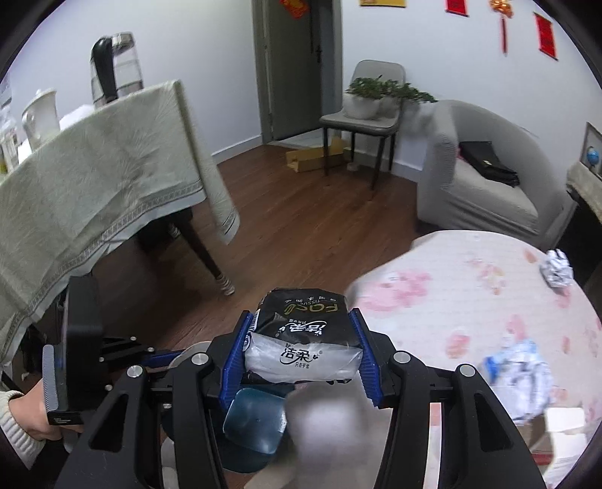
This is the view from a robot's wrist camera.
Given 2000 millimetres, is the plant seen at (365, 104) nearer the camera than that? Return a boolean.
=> True
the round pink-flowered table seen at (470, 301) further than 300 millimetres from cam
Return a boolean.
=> False
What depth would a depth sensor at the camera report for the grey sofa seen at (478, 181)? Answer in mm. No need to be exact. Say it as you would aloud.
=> Seven hundred twenty-five millimetres.
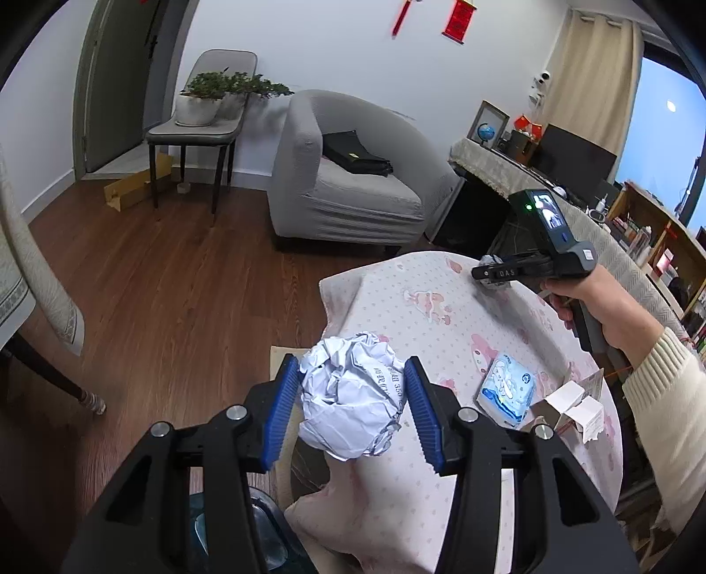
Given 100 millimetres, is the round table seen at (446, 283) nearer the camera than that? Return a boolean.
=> False
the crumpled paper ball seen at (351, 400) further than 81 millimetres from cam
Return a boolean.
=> True
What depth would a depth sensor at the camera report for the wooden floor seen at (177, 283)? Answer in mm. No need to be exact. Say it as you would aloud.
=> Eight hundred twenty-six millimetres.
